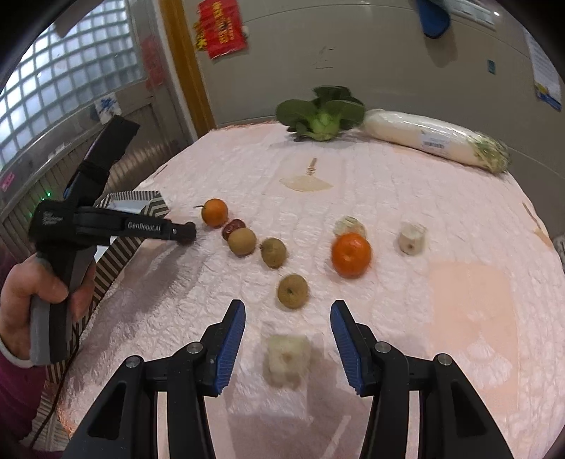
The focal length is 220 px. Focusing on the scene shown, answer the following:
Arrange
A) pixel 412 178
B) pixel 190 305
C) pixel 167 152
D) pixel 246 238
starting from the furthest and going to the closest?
1. pixel 167 152
2. pixel 412 178
3. pixel 246 238
4. pixel 190 305

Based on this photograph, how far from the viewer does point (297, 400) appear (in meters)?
0.117

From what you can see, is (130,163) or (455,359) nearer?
(455,359)

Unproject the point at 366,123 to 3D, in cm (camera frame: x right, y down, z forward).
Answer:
(15.9, -24.8, 34.9)

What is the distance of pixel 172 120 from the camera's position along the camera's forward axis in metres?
0.611

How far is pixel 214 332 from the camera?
0.089 m

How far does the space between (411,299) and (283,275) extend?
0.111 m

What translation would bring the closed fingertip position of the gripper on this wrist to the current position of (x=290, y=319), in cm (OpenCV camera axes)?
(0.4, 1.6, 3.0)

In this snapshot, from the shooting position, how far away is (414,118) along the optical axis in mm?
288

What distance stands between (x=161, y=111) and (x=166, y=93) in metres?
0.077

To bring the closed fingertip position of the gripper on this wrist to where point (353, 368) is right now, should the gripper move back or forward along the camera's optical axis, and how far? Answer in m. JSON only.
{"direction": "back", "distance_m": 0.057}

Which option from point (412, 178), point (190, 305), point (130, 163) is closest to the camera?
point (190, 305)

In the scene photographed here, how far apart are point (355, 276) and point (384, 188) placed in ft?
0.484

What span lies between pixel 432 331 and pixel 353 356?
0.326 ft

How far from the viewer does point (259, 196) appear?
282 millimetres

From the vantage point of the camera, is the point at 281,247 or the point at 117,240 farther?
the point at 117,240

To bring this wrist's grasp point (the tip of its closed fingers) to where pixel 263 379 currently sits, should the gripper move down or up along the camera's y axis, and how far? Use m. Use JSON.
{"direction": "down", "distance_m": 0.052}

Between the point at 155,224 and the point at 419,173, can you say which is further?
the point at 419,173

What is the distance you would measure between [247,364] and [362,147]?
15.13 inches

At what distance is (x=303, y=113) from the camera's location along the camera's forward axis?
35.4cm

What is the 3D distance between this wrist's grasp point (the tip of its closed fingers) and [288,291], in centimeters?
3.2

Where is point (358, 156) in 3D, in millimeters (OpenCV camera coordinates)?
(124, -158, 326)

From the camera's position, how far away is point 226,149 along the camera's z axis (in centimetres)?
45.1

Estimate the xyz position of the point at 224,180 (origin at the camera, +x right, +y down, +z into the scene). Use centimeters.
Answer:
(-9.8, -11.5, 33.6)

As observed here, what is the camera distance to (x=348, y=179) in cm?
28.0

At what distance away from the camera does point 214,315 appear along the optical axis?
17.2 centimetres

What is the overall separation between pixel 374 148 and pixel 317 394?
38.4 centimetres
